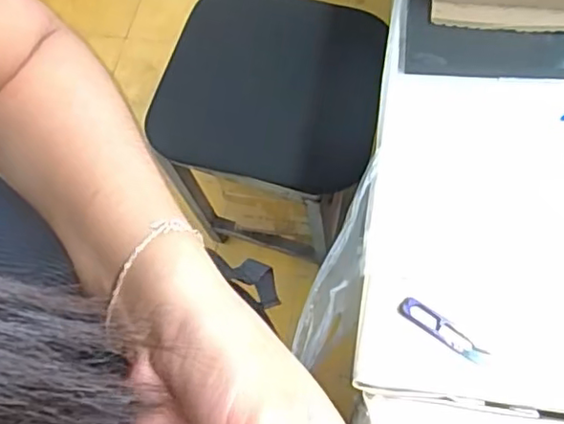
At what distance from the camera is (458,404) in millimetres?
539

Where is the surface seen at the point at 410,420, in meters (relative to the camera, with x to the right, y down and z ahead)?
(0.116, 0.187, 0.543)

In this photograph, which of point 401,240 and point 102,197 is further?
point 401,240

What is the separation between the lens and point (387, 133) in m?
0.640

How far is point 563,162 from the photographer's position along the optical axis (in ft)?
1.965

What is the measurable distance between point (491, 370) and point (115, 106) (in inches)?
16.10

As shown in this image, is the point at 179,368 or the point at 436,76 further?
the point at 436,76

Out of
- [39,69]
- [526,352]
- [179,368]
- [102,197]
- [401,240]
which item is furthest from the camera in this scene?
[401,240]

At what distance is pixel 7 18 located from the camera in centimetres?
29.9

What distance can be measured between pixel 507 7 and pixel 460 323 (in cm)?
35.5

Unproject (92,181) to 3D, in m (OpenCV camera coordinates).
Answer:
(-0.085, -0.014, 0.280)

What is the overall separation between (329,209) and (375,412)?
553 millimetres

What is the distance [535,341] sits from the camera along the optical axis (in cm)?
54.5

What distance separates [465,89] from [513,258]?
0.649 feet

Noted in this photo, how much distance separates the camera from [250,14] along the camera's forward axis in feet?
3.279

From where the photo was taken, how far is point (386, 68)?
674mm

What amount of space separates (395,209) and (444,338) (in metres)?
0.140

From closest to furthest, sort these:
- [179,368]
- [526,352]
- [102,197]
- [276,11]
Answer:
[179,368] < [102,197] < [526,352] < [276,11]

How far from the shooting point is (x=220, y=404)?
203 mm

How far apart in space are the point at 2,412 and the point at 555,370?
0.488 m

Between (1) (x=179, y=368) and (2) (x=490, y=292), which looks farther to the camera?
(2) (x=490, y=292)

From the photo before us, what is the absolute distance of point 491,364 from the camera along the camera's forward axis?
0.542m

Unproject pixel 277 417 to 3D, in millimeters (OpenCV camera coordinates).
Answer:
(-1, 65, 198)
